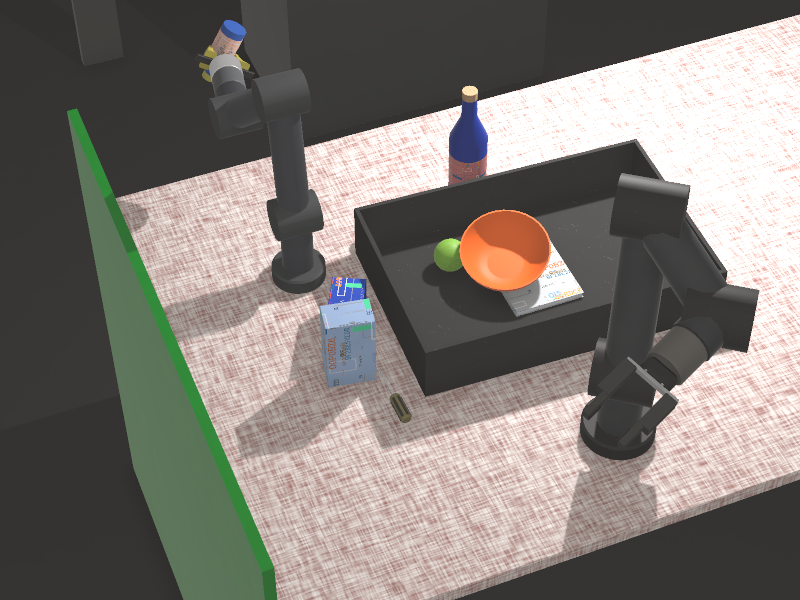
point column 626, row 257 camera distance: 2.83 m
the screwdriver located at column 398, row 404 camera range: 3.15 m
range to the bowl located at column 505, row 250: 3.39 m
